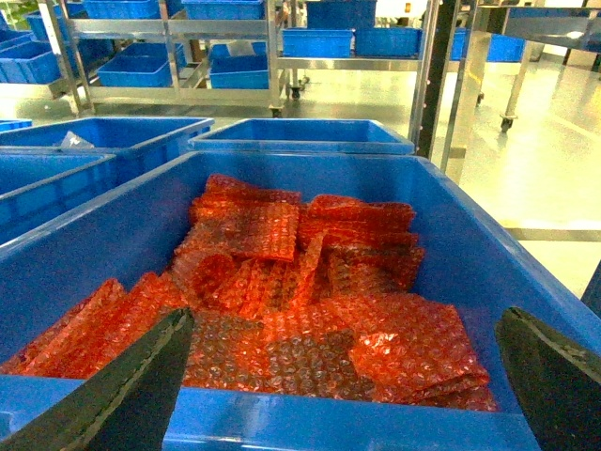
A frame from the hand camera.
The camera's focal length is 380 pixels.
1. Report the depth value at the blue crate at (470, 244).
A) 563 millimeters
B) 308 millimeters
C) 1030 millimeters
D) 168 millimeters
B)
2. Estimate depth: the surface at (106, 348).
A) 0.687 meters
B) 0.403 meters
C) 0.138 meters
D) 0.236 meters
D)
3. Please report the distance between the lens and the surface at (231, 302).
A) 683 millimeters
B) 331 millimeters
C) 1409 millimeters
B)
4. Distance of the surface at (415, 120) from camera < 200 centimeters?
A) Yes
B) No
A)
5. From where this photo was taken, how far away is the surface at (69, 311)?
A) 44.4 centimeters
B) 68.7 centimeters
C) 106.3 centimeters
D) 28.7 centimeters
D)
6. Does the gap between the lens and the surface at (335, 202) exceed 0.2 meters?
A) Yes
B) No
A)
